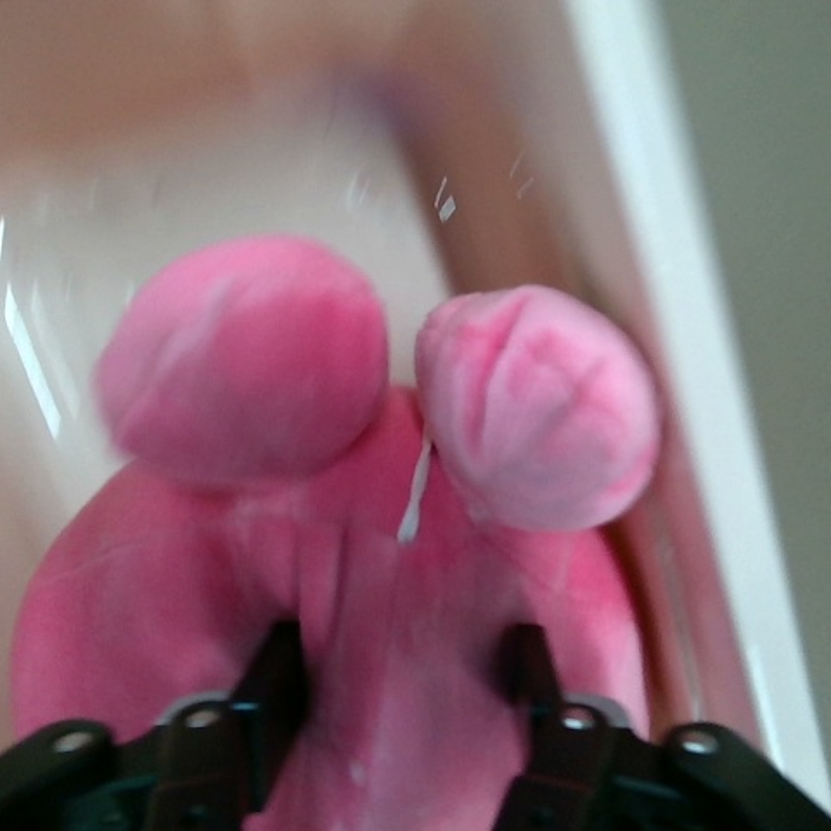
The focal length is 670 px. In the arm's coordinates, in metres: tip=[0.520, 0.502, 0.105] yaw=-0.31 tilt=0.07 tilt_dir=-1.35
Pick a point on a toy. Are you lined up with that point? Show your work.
Toy: pixel (411, 523)
Spot straight below the gripper: (415, 662)
Gap right in the picture ≈ 0.001 m
Gap up in the picture ≈ 0.037 m
Picture right, in the arm's axes = (cos(yaw), sin(yaw)) = (cos(-0.31), sin(-0.31)) = (0.952, -0.305)
Picture up, in the arm's axes = (-sin(yaw), cos(yaw)) = (0.305, 0.952)
Move = gap right × picture right + gap up × picture up = 0.001 × (0.952, -0.305) + 0.037 × (0.305, 0.952) = (0.012, 0.035) m
Goal = tip + move = (0.520, 0.502) + (0.012, 0.035) = (0.532, 0.537) m
Length of the move = √(0.012² + 0.035²) = 0.037 m
Lined up (within 0.02 m)? 0.037 ≥ 0.02, so no
